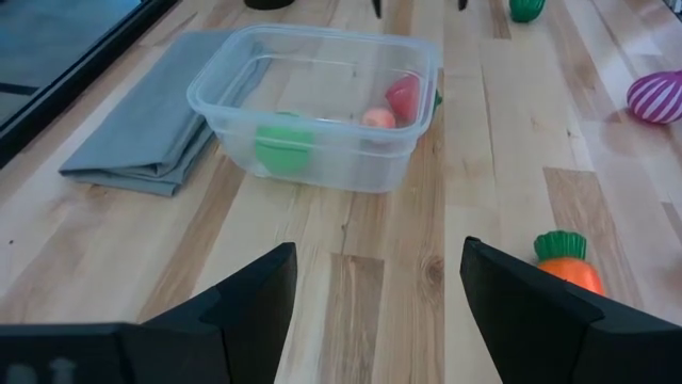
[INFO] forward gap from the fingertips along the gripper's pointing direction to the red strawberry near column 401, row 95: 231 millimeters.
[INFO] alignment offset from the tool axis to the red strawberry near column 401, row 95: Right by 41 millimeters; up by 34 millimeters.
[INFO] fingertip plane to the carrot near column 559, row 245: 110 millimeters.
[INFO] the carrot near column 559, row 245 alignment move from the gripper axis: Right by 135 millimeters; down by 55 millimeters.
